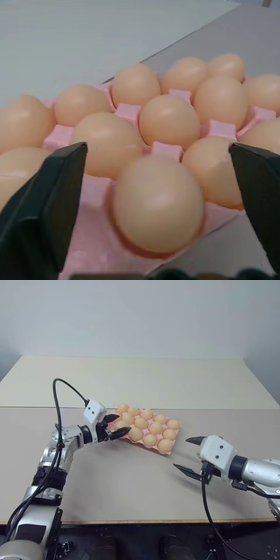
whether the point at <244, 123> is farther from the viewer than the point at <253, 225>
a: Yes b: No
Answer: a
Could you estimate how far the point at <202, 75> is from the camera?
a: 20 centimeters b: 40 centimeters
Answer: a
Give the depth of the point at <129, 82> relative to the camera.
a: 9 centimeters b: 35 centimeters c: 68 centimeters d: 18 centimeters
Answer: d
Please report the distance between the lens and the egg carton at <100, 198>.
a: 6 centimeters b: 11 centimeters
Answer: b
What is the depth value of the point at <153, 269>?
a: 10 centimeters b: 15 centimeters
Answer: a
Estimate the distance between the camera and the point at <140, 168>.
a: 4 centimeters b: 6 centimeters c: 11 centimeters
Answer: c
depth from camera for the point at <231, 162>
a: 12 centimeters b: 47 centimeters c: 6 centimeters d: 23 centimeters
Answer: a
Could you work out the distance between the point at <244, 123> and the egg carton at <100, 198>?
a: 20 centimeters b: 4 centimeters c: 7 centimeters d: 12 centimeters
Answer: d
